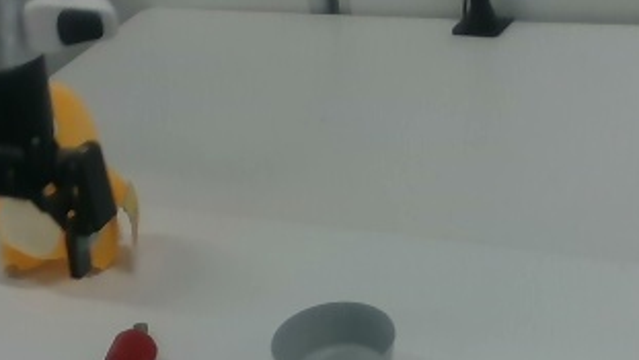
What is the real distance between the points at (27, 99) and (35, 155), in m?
0.043
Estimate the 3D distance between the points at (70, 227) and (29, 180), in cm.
4.4
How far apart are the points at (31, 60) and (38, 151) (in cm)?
6.2
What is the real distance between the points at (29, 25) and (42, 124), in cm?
7.5
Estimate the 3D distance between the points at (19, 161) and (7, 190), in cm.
2.9
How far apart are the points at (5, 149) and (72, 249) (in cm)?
8.6
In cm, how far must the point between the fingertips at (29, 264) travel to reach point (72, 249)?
5.6
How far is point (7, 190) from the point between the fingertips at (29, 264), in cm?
6.9
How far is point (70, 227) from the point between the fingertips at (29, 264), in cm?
7.0
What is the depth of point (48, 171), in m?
0.877
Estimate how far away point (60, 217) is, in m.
0.890
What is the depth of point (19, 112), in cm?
84.5
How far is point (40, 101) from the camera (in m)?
0.857
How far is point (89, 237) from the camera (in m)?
0.910
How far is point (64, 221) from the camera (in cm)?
89.0
